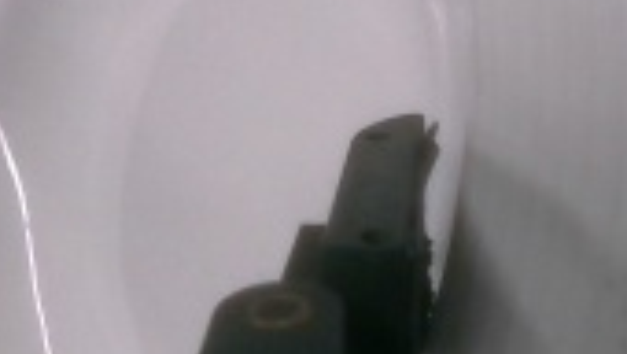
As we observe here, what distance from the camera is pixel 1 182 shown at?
0.684 feet

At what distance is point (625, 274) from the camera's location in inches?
2.61

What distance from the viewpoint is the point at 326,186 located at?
145 mm

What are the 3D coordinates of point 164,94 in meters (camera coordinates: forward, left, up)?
(0.185, 0.032, 0.019)

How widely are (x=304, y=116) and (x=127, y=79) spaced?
2.20 inches

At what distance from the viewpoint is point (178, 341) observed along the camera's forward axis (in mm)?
172

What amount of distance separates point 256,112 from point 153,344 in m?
0.054

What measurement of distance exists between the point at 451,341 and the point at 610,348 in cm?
1.8

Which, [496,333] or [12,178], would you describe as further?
[12,178]

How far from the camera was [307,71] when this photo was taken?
0.509ft

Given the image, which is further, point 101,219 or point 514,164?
point 101,219

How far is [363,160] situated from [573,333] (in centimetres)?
3.2

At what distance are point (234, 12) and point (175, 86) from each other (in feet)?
0.076

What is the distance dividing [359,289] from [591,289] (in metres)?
0.021

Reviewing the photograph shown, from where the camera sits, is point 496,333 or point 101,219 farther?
point 101,219

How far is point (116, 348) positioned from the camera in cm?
18.5

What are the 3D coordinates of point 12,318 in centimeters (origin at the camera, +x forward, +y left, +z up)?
(20.0, 6.8, -3.2)

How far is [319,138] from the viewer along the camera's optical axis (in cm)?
15.0

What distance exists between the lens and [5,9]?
0.207m

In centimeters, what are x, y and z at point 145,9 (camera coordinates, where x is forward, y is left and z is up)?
(18.8, 3.7, 3.8)

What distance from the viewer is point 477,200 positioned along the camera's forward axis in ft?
0.263
